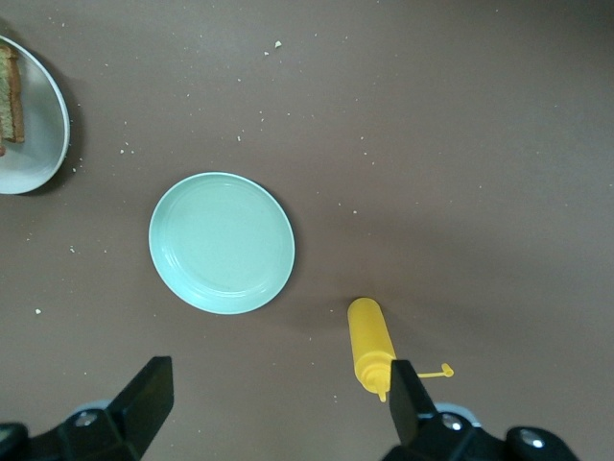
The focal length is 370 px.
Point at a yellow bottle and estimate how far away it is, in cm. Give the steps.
Location: (371, 345)
Edges: (352, 352), (393, 346)
Span in pixels = sqrt((393 - 352)^2 + (352 - 346)^2) = 41 px
True span ≈ 4.7 cm
Depth = focal length * true span / span in pixels = 370 * 4.7 / 41 = 42.4 cm
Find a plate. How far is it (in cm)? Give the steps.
Location: (221, 232)
Edges: (149, 242), (294, 242)
Span in pixels = 294 - 149 = 145 px
True span ≈ 19.8 cm
Depth = focal length * true span / span in pixels = 370 * 19.8 / 145 = 50.5 cm
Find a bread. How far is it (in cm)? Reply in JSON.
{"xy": [11, 112], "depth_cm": 47.4}
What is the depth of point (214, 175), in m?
0.474
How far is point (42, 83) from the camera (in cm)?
47.4
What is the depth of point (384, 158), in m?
0.477
